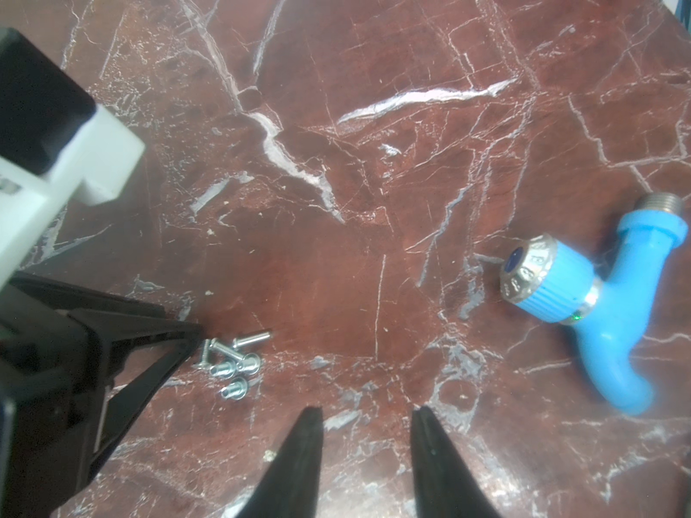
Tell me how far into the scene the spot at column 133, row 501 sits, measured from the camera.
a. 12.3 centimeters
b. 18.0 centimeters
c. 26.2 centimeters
b.
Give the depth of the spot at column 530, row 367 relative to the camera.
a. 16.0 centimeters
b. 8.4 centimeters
a.
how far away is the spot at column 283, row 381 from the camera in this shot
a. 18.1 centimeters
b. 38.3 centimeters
a.
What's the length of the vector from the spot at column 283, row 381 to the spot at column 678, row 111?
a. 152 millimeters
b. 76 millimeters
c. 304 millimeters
c.
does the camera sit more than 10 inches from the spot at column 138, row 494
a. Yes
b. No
b.
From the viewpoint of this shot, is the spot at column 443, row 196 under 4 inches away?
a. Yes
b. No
b.
